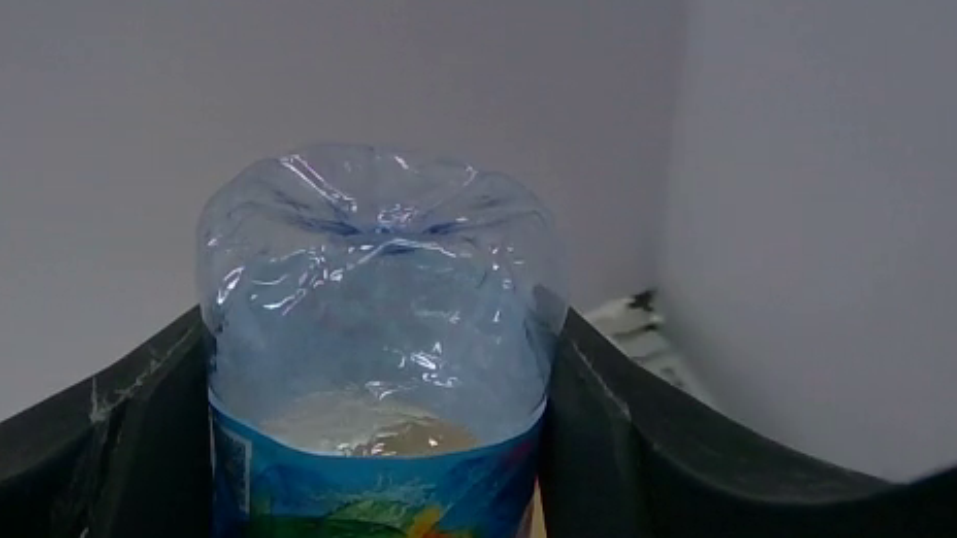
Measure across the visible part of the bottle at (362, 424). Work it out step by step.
Real span ~ 4.5 cm
Edges: (213, 421), (537, 428)
Span in the image = sqrt((537 - 213)**2 + (428 - 421)**2) = 324 px
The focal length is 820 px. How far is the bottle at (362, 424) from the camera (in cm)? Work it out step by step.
Depth = focal length * real span / span in the image = 820 * 4.5 / 324 = 11.4 cm
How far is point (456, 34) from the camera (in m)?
0.489
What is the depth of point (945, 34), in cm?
38.8
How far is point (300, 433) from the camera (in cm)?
11.4
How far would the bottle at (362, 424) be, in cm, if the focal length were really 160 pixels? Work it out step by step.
Depth = focal length * real span / span in the image = 160 * 4.5 / 324 = 2.2 cm
